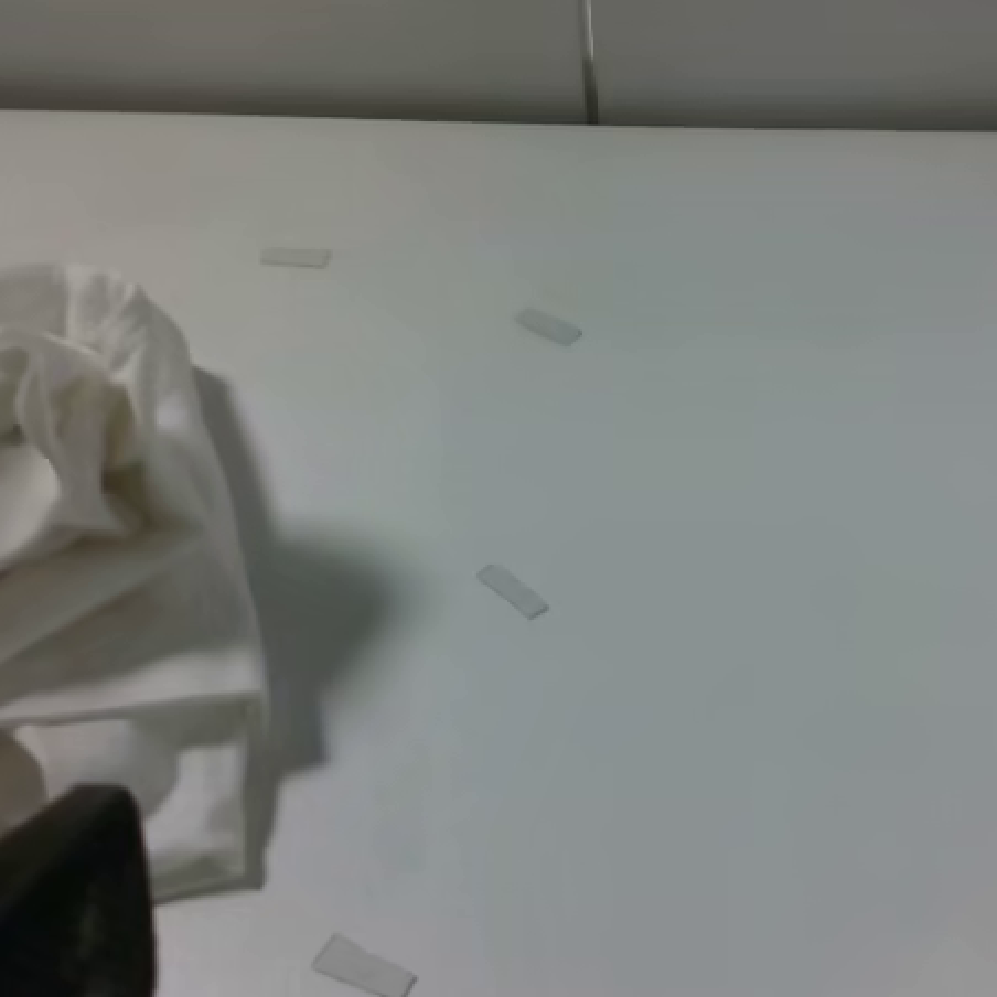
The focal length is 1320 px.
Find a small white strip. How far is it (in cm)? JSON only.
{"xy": [340, 960], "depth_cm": 33.1}
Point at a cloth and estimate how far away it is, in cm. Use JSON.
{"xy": [87, 645], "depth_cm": 35.3}
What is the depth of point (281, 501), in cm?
45.5
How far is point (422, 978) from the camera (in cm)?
32.8
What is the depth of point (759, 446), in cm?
46.8
